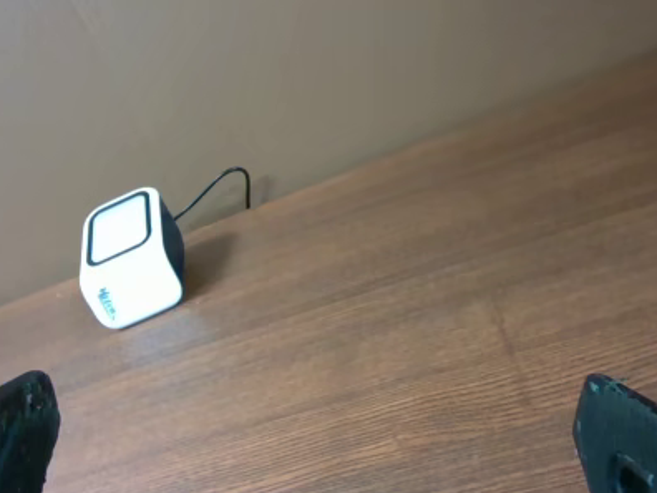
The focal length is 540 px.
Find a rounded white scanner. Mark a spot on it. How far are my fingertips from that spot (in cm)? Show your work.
Where the fingertips would meet: at (315, 398), depth ≈ 9.5 cm
Rounded white scanner: at (131, 266), depth ≈ 50.1 cm
Forward = object depth - fingertip depth = 50.1 - 9.5 = 40.6 cm
Right of the fingertips ≈ -17.2 cm
Down from the fingertips ≈ 2.6 cm
Total distance = √(forward² + right² + down²) = √(40.6² + (-17.2)² + 2.6²) = 44.2 cm
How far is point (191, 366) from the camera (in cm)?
43.1
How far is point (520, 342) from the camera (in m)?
0.320
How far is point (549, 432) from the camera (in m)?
0.265
